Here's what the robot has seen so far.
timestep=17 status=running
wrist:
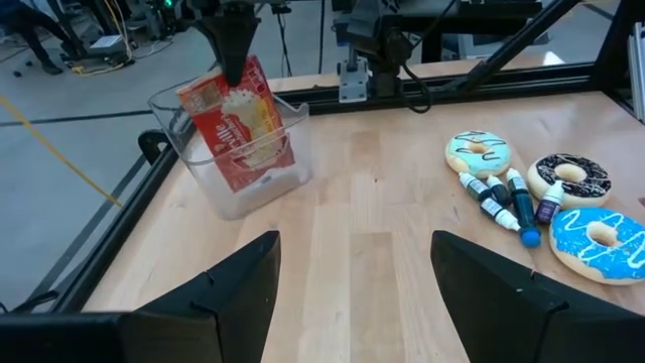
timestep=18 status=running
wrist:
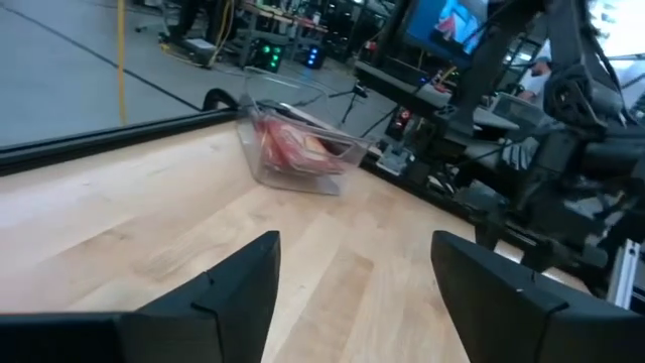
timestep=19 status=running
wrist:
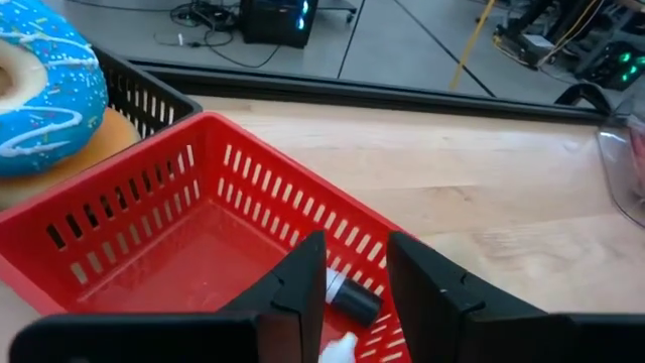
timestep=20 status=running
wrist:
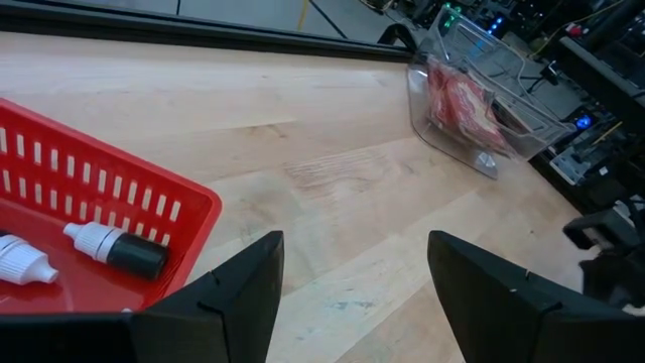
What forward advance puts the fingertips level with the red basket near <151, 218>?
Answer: Approx. 4.9 cm
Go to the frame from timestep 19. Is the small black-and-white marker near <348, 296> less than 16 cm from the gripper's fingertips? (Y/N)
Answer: Y
